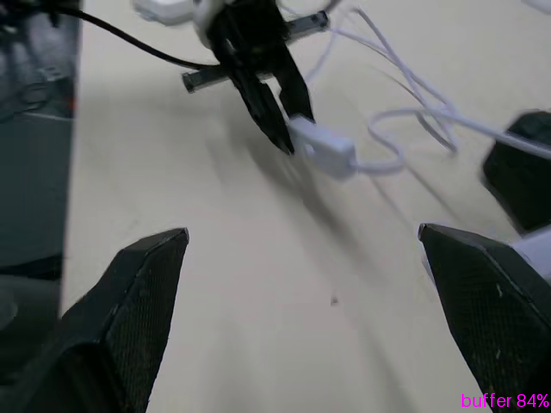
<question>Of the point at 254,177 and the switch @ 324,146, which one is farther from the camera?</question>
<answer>the point at 254,177</answer>
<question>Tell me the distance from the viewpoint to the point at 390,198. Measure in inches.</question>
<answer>10.9 inches</answer>
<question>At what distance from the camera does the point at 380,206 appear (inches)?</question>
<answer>10.7 inches</answer>
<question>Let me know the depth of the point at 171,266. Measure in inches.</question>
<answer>3.5 inches</answer>
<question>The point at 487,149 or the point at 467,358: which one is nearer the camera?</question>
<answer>the point at 467,358</answer>
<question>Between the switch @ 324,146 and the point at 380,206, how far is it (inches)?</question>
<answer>3.4 inches</answer>
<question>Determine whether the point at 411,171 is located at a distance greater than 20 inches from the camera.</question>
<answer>nope</answer>
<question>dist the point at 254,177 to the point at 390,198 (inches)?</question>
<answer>4.4 inches</answer>
